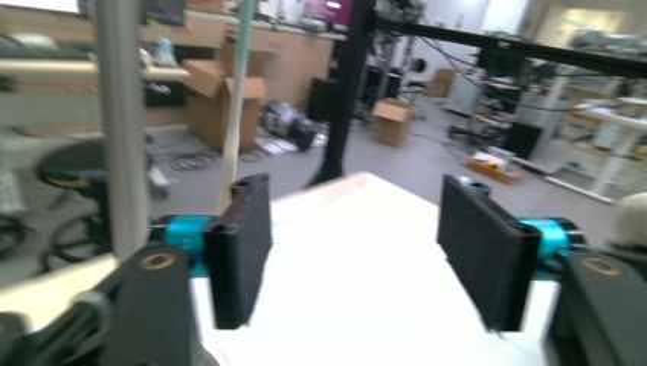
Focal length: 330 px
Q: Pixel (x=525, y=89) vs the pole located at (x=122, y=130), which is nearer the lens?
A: pole located at (x=122, y=130)
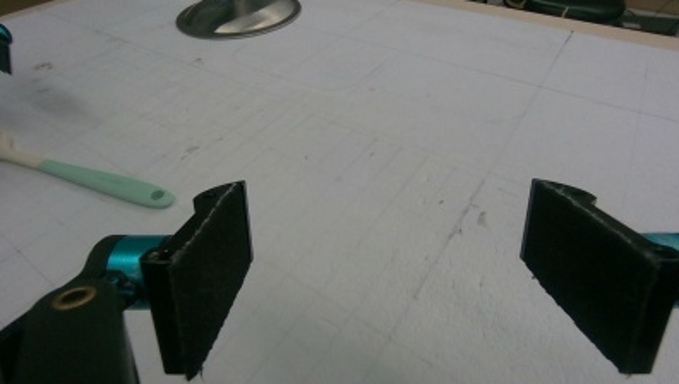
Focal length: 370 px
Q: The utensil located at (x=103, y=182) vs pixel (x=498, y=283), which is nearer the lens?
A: pixel (x=498, y=283)
